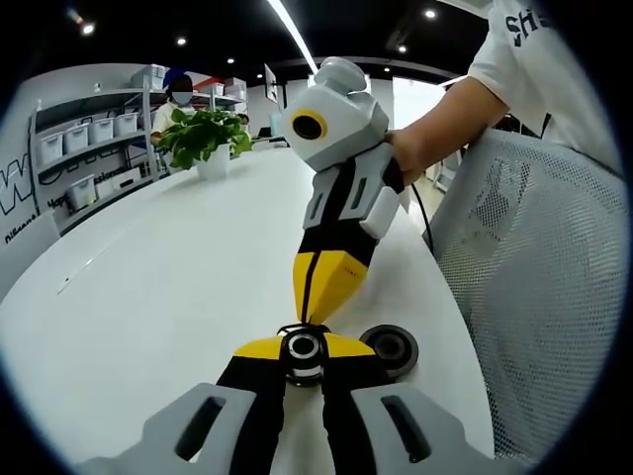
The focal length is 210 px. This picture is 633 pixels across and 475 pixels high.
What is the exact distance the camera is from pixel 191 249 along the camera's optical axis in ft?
0.856

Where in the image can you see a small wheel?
[302, 348]

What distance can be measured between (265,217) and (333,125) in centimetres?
24.1

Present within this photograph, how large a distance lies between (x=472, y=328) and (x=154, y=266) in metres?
0.386

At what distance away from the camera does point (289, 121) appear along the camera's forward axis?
0.453ft

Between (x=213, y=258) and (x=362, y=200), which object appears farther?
(x=213, y=258)

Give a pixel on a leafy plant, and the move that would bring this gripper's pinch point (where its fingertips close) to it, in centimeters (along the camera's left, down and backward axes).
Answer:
(203, 137), offset (38.7, -42.2, -48.2)

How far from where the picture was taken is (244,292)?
18.9 cm

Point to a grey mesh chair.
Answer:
[524,298]

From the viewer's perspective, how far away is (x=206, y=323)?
153 millimetres

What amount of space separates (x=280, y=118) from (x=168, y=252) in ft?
0.802

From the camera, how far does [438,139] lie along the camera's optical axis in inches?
7.67

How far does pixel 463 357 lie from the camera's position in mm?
109

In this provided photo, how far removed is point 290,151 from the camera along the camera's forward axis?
1339mm

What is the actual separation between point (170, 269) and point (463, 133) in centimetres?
41.1

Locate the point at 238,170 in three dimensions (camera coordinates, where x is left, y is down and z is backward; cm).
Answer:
(30.9, -29.4, -80.6)

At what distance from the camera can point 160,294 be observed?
180mm

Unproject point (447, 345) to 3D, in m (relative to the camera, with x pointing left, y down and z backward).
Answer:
(-0.105, 0.081, -0.122)

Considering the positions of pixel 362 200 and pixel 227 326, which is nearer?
pixel 362 200

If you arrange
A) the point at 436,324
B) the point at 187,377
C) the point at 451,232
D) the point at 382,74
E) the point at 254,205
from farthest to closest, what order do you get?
the point at 382,74, the point at 254,205, the point at 451,232, the point at 436,324, the point at 187,377
